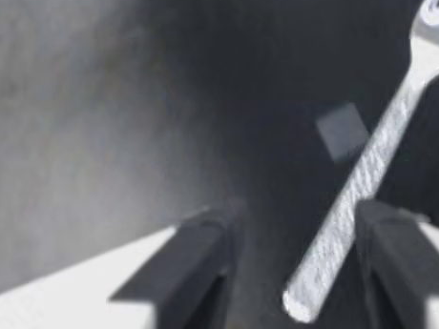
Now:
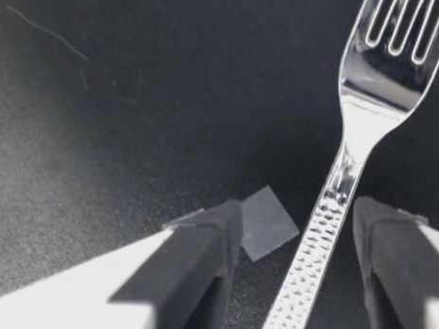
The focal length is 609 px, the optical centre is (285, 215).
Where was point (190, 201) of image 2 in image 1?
[295, 109]
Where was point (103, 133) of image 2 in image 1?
[244, 58]
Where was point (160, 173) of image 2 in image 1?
[278, 88]
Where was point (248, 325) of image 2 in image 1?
[320, 205]
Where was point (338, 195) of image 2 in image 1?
[398, 112]
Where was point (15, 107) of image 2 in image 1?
[188, 35]
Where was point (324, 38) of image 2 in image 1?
[403, 7]
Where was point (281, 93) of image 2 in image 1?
[369, 41]
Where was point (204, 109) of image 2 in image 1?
[316, 47]
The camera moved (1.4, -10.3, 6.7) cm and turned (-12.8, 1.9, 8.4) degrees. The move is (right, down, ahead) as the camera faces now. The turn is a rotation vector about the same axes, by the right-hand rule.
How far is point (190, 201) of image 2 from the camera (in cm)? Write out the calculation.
Match in image 1: (295, 109)
Lens distortion: small
Corrected for the turn = (295, 109) rotated by (12.8, -1.9, -8.4) degrees = (248, -38)
Parallax in y = -38 - 201 = -239 px
Pixels from centre = -38 - 215 = -253 px
Depth = (focal length · move down - pixels from centre · move ahead) / parallax = (609 · (-10.3) - (-253) · 6.7) / (-239) = (-6272.7 - (-1695.1)) / (-239) = -4577.6 / (-239) = 19.2 cm
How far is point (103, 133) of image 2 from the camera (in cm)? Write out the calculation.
Match in image 1: (244, 58)
Lens distortion: small
Corrected for the turn = (244, 58) rotated by (12.8, -1.9, -8.4) degrees = (184, -89)
Parallax in y = -89 - 133 = -222 px
Pixels from centre = -89 - 215 = -304 px
Depth = (focal length · move down - pixels from centre · move ahead) / parallax = (609 · (-10.3) - (-304) · 6.7) / (-222) = (-6272.7 - (-2036.8)) / (-222) = -4235.9 / (-222) = 19.1 cm
